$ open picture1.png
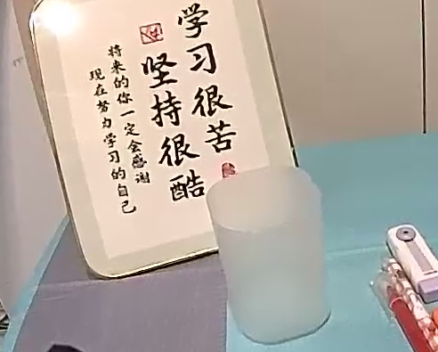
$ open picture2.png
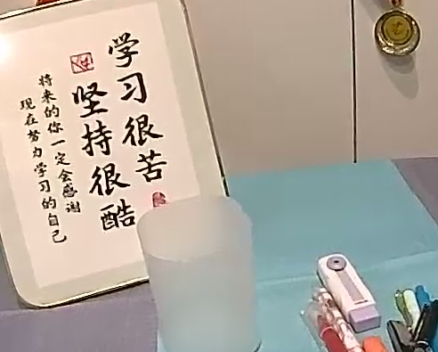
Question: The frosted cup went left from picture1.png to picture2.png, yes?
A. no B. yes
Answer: B. yes

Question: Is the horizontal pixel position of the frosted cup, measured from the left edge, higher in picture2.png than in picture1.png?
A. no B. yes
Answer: A. no

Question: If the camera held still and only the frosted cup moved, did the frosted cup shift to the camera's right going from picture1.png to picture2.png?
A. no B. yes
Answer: A. no

